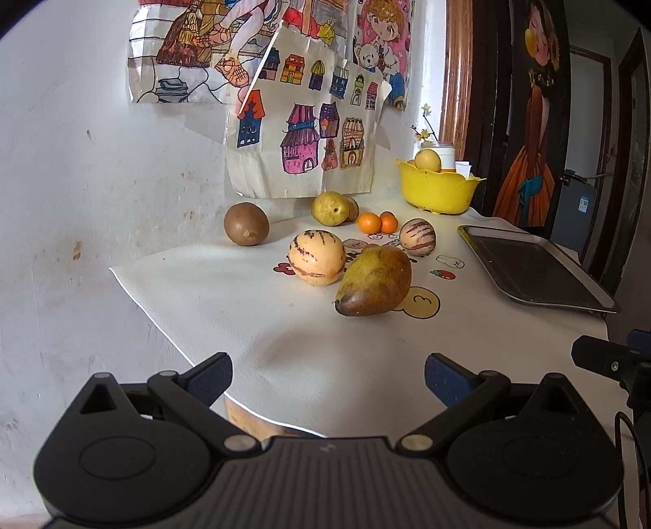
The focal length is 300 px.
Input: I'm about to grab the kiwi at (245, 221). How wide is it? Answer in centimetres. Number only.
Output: 5.5
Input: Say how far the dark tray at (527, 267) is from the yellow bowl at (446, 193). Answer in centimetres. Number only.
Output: 26.6
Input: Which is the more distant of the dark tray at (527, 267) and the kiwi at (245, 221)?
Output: dark tray
